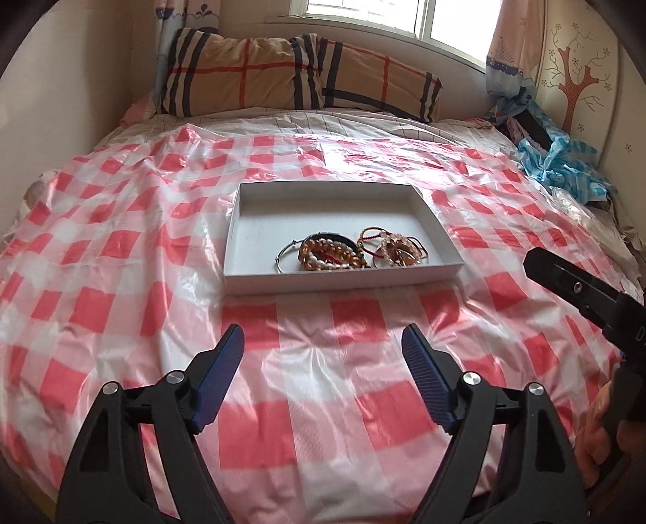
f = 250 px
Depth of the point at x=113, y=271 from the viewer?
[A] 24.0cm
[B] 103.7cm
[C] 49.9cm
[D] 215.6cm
A
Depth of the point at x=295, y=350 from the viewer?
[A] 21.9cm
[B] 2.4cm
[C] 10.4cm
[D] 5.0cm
A
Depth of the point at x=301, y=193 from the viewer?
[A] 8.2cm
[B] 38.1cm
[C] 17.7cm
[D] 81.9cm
B
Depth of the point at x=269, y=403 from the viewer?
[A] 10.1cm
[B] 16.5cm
B
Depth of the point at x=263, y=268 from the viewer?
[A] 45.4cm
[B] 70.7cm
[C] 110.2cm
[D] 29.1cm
D
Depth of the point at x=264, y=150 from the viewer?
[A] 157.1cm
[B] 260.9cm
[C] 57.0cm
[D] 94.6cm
C
